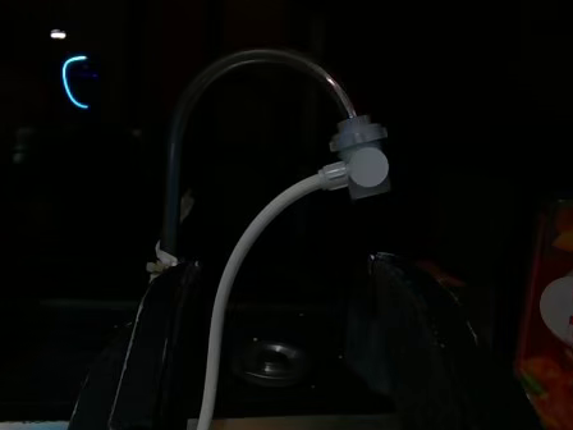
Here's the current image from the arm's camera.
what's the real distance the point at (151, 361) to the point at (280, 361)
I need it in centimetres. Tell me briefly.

Roughly 48.9 cm in a straight line.

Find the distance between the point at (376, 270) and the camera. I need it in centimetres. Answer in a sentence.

I'd say 10.3 cm.

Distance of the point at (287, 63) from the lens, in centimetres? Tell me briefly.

Roughly 42.8 cm from the viewpoint.

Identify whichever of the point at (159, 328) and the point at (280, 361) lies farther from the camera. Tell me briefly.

Farther: the point at (280, 361)

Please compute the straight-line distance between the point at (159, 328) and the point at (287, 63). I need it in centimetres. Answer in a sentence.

They're about 37.9 cm apart.

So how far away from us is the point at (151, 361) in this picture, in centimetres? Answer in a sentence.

The camera is 7.3 cm from the point at (151, 361).

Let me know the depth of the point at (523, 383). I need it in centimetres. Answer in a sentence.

The camera is 47.4 cm from the point at (523, 383).

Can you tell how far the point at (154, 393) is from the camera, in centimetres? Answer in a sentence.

The camera is 6.8 cm from the point at (154, 393).

